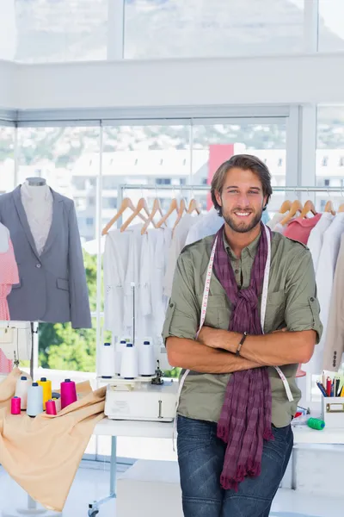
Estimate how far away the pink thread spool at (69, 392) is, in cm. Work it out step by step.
Edges: (66, 378), (68, 406)
True span: about 10.3 cm
Span in pixels = sqrt((68 - 66)^2 + (406 - 378)^2) = 28 px
Focal length: about 800 px
Distance = focal length * true span / span in pixels = 800 * 10.3 / 28 = 294.3 cm
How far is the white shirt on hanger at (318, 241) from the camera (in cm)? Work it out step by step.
Edges: (333, 215), (315, 272)
True span: about 30.5 cm
Span in pixels = sqrt((333 - 315)^2 + (272 - 215)^2) = 60 px
Distance = focal length * true span / span in pixels = 800 * 30.5 / 60 = 406.7 cm
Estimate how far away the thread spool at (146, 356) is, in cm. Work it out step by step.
Edges: (147, 339), (147, 376)
True span: about 13.9 cm
Span in pixels = 376 - 339 = 37 px
Distance = focal length * true span / span in pixels = 800 * 13.9 / 37 = 300.5 cm
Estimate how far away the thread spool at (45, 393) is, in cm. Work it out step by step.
Edges: (38, 380), (45, 410)
True span: about 12.0 cm
Span in pixels = sqrt((45 - 38)^2 + (410 - 380)^2) = 31 px
Distance = focal length * true span / span in pixels = 800 * 12.0 / 31 = 309.7 cm
